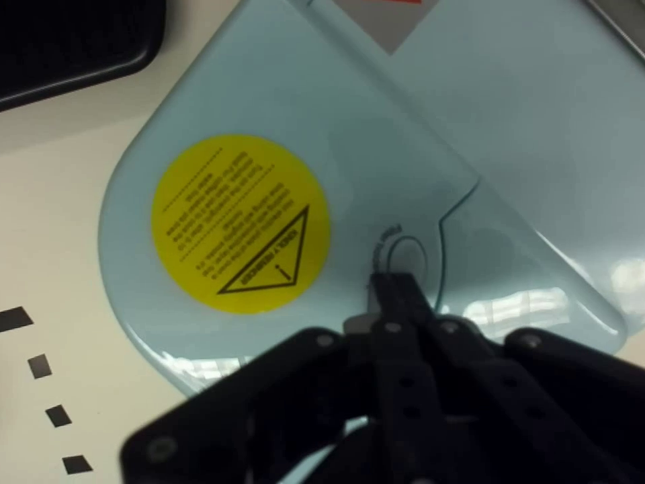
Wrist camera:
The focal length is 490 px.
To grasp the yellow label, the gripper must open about 6.6 centimeters.
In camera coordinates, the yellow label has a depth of 17.7 centimeters.
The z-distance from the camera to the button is 17.5 centimeters.
